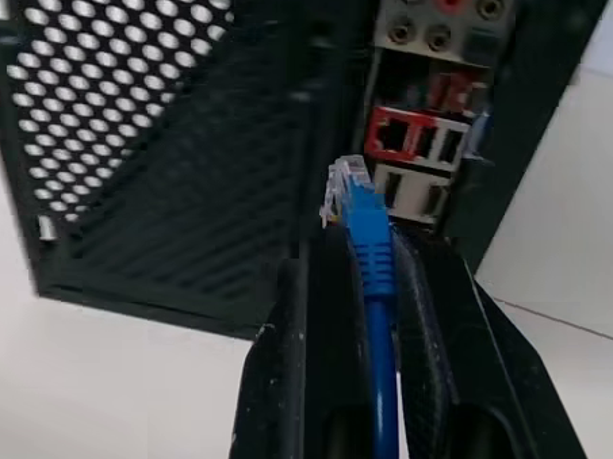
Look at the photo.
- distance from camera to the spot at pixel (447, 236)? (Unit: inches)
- 8.2 inches
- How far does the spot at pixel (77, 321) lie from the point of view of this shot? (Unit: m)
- 0.256 meters
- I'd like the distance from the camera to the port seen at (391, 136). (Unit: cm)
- 18.2 centimeters
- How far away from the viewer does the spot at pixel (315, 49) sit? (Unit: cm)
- 16.4 centimeters
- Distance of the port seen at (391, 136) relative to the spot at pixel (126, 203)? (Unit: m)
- 0.110 meters
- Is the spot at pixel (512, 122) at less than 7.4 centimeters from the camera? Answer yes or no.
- no
